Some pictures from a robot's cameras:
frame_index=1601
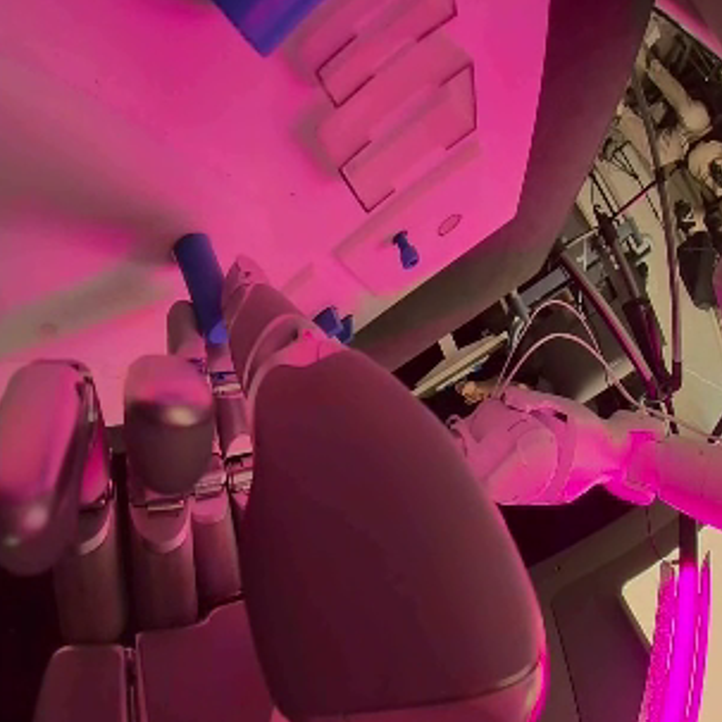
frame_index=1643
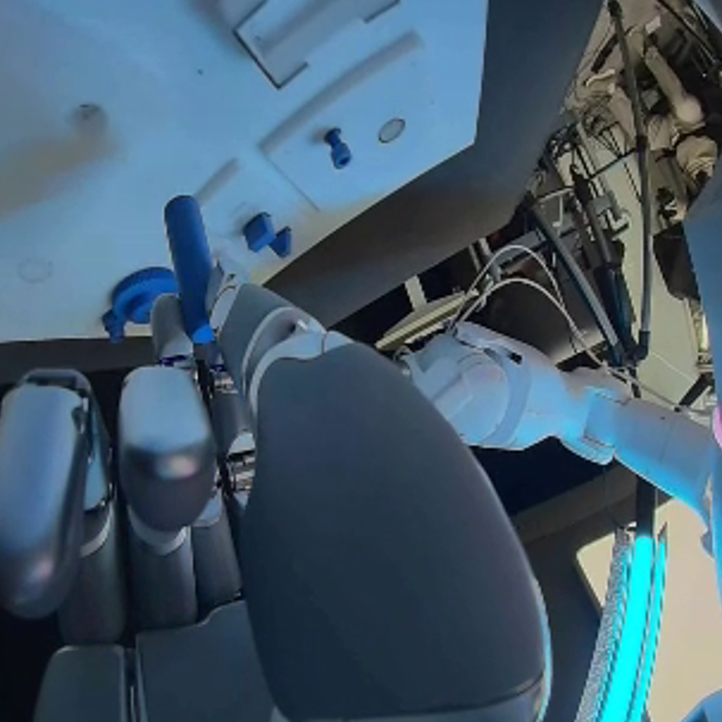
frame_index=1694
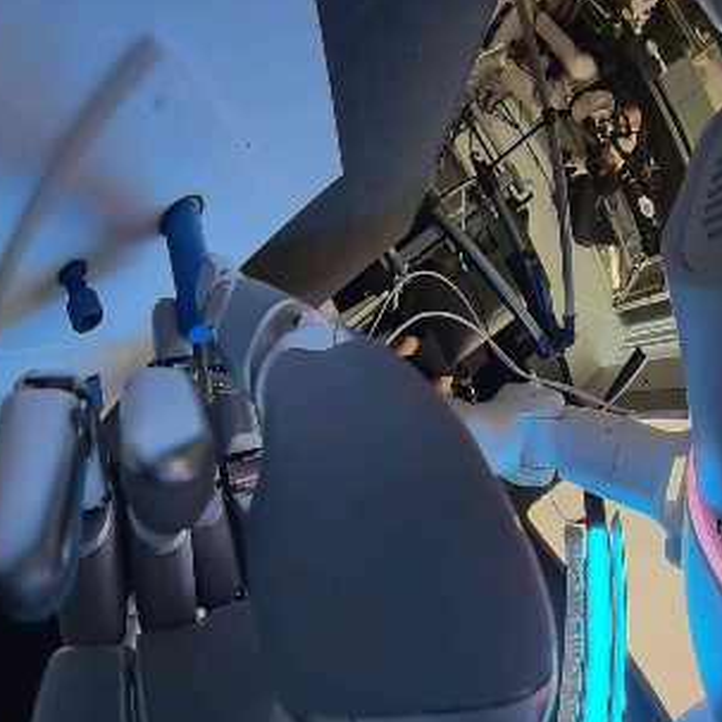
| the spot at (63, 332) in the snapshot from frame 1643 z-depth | 203 mm. |
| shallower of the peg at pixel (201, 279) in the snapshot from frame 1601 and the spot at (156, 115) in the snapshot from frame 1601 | The spot at (156, 115) in the snapshot from frame 1601. |
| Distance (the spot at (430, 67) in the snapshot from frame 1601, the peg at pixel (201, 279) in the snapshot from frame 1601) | 113 mm. |
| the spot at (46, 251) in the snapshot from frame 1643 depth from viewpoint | 134 mm. |
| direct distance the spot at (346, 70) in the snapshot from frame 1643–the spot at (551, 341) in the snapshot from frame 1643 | 1526 mm. |
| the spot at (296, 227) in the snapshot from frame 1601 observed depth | 173 mm. |
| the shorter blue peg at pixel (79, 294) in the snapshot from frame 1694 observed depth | 86 mm. |
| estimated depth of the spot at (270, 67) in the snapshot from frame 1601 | 93 mm. |
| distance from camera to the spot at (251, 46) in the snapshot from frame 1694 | 87 mm. |
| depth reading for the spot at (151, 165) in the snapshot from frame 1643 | 146 mm. |
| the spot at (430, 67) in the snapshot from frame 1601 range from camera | 107 mm. |
